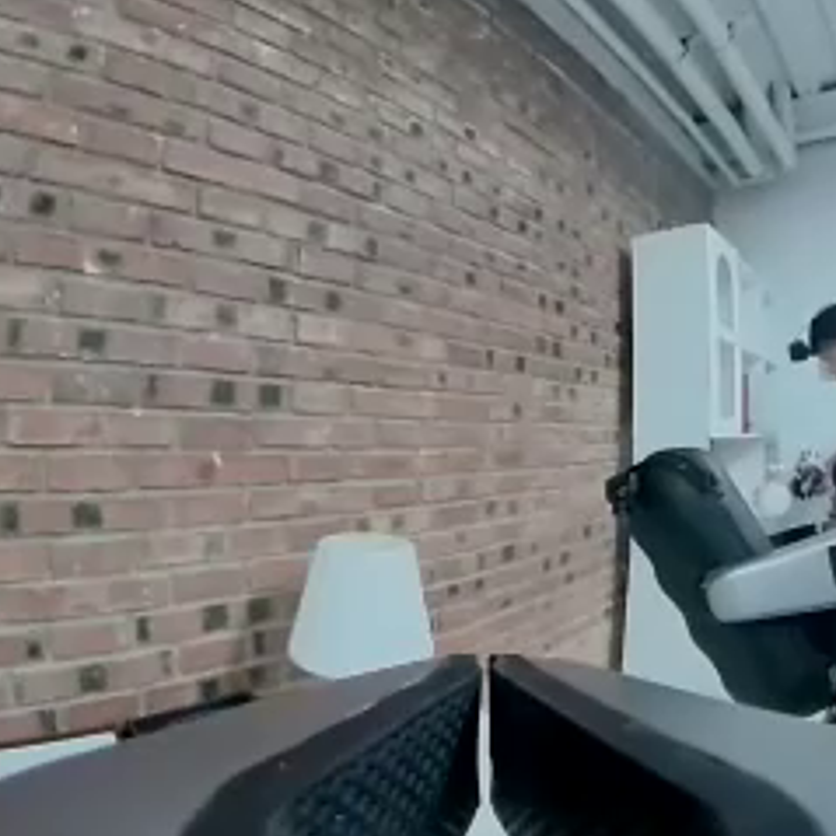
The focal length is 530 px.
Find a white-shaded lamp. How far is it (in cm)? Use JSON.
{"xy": [362, 613], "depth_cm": 69.5}
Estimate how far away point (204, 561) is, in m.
0.745
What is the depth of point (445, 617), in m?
1.112
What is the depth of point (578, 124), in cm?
162.2
